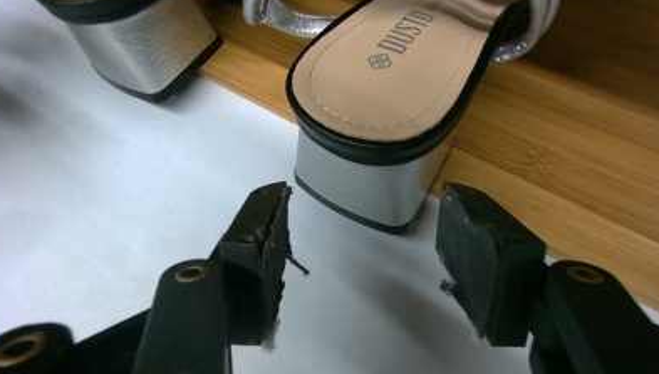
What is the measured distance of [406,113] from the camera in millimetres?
111

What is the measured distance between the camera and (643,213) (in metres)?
0.138

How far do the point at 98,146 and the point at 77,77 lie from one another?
0.173 feet

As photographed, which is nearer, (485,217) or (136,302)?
(485,217)

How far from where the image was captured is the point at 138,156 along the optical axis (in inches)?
6.99

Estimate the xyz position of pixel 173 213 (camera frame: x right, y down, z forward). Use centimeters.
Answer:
(-7.0, 1.2, 16.3)

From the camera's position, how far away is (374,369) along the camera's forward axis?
0.423 feet

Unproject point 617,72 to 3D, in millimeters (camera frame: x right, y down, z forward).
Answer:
(134, -53, 167)

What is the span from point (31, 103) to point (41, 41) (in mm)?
48

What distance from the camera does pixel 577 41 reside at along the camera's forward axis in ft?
0.580

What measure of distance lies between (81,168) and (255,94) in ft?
0.305

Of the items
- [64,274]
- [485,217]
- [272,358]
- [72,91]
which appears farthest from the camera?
[72,91]

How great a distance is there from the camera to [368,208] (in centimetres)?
13.6

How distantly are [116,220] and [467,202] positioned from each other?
15.0 cm

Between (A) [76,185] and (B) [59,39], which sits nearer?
(A) [76,185]

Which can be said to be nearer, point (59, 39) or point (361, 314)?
point (361, 314)

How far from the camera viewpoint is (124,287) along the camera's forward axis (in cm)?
15.1

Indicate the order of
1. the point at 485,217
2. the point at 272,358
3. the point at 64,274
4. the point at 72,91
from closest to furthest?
the point at 485,217 < the point at 272,358 < the point at 64,274 < the point at 72,91

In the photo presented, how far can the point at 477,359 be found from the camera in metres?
0.127

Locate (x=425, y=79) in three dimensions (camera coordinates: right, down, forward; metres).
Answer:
(0.031, -0.034, 0.117)

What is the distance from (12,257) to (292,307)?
0.130 m

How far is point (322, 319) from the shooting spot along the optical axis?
0.452ft

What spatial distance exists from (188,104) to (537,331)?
0.583 feet
